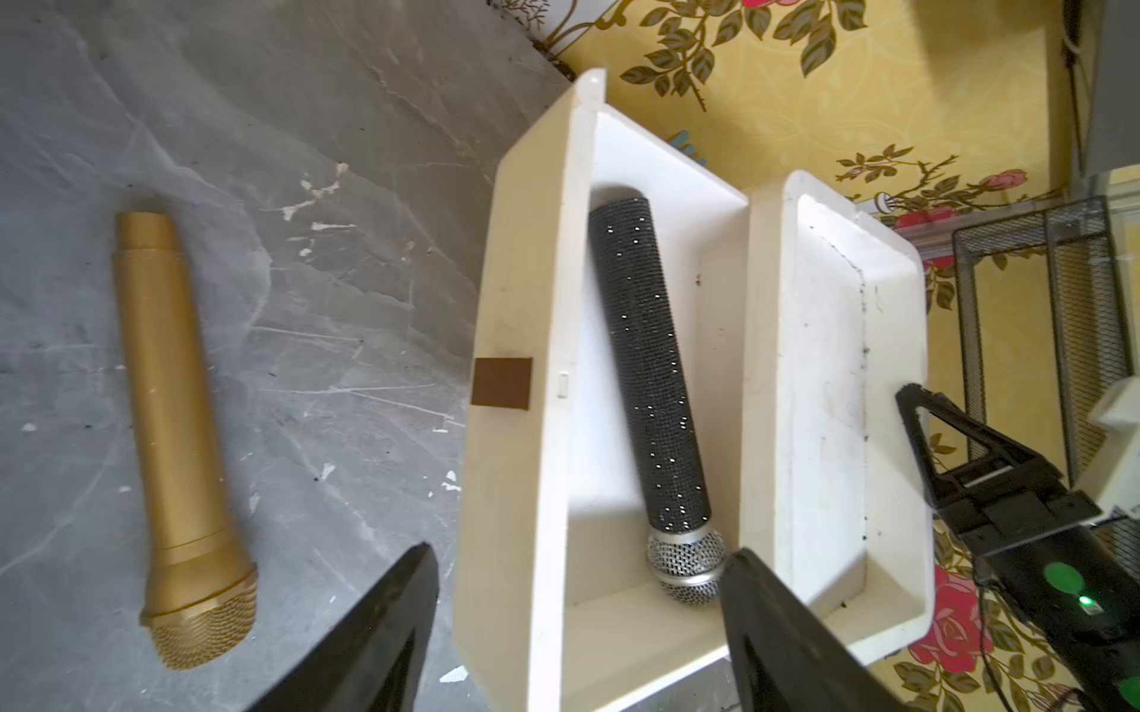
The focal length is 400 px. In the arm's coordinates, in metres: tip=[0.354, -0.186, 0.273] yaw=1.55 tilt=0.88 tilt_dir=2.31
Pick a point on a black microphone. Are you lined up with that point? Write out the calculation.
Black microphone: at (654, 395)
Going straight down, the gripper lands at: (336, 443)
Error right in the image ≈ 0.123 m
Error up in the image ≈ 0.036 m
Image right, in the arm's axes = (cos(yaw), sin(yaw)) = (cos(1.55), sin(1.55)) = (0.021, 1.000)
Image up, in the arm's axes = (-sin(yaw), cos(yaw)) = (-1.000, 0.021)
Move = error right × image right + error up × image up = 0.123 × (0.021, 1.000) + 0.036 × (-1.000, 0.021) = (-0.033, 0.124) m
Goal = tip + move = (0.354, -0.186) + (-0.033, 0.124) = (0.321, -0.062) m
Length of the move = √((-0.033)² + 0.124²) = 0.128 m
Lined up (within 0.02 m)? 0.128 ≥ 0.02, so no
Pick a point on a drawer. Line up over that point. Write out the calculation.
Drawer: at (524, 309)
Going straight down, the gripper lands at: (336, 443)
Error right in the image ≈ 0.030 m
Error up in the image ≈ 0.072 m
Image right, in the arm's axes = (cos(yaw), sin(yaw)) = (cos(1.55), sin(1.55)) = (0.021, 1.000)
Image up, in the arm's axes = (-sin(yaw), cos(yaw)) = (-1.000, 0.021)
Move = error right × image right + error up × image up = 0.030 × (0.021, 1.000) + 0.072 × (-1.000, 0.021) = (-0.071, 0.032) m
Goal = tip + move = (0.354, -0.186) + (-0.071, 0.032) = (0.283, -0.154) m
Length of the move = √((-0.071)² + 0.032²) = 0.078 m
Lined up to begin with (within 0.02 m)? 0.078 ≥ 0.02, so no
